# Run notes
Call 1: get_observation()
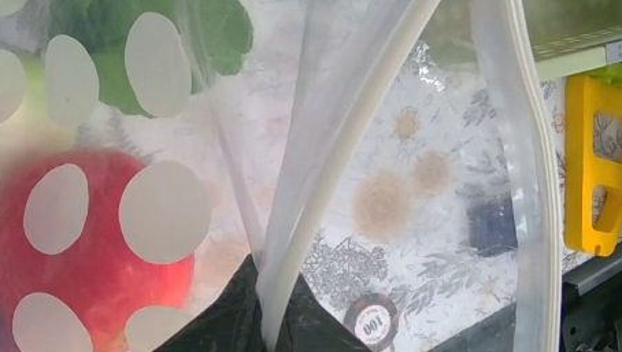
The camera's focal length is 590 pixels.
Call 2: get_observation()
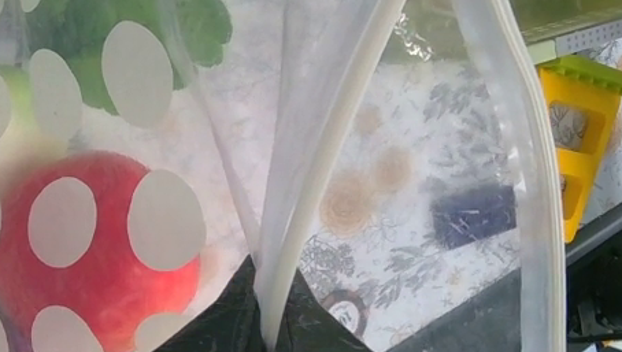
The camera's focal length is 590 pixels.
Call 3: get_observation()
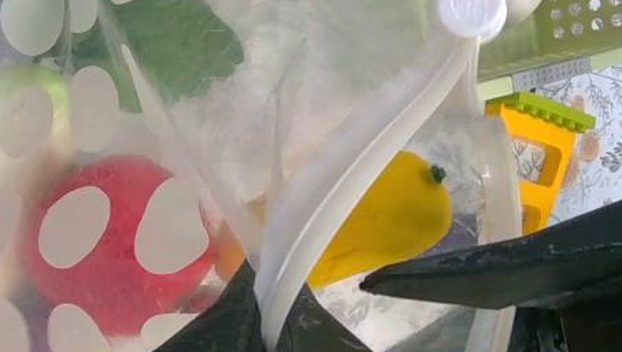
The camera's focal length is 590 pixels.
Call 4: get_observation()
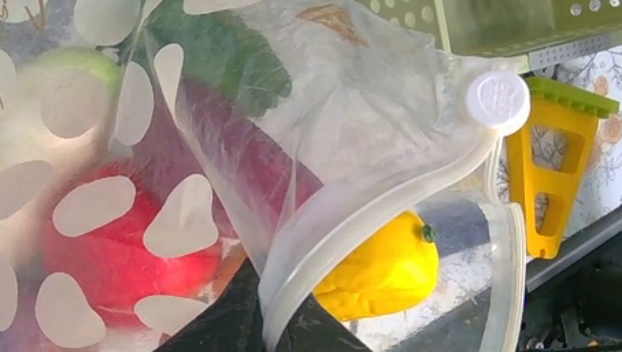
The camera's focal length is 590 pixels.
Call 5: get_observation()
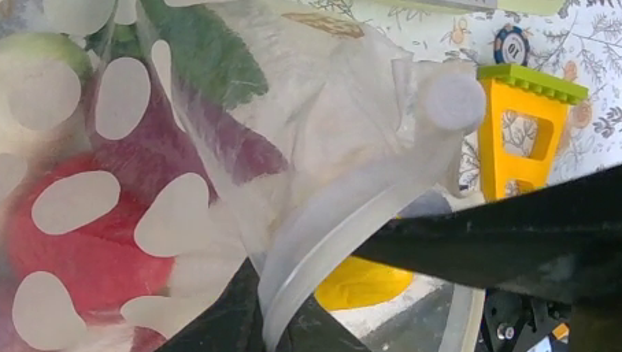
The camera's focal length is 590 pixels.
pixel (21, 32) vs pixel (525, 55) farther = pixel (525, 55)
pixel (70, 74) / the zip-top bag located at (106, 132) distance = 41 mm
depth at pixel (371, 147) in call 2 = 385 mm
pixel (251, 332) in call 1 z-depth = 95 mm
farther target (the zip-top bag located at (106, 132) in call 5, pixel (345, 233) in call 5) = the zip-top bag located at (106, 132) in call 5
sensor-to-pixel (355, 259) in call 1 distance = 368 mm
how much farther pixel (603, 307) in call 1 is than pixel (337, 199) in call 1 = 100 mm
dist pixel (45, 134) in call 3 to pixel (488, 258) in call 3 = 180 mm
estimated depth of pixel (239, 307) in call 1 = 105 mm
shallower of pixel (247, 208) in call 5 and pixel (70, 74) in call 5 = pixel (247, 208) in call 5
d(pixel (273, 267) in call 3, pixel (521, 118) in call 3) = 414 mm
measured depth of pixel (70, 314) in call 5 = 209 mm
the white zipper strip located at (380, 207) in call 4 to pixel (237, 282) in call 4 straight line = 33 mm
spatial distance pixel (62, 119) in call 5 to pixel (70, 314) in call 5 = 80 mm
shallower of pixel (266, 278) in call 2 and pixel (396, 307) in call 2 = pixel (266, 278) in call 2
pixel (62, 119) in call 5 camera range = 237 mm
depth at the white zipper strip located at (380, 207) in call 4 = 114 mm
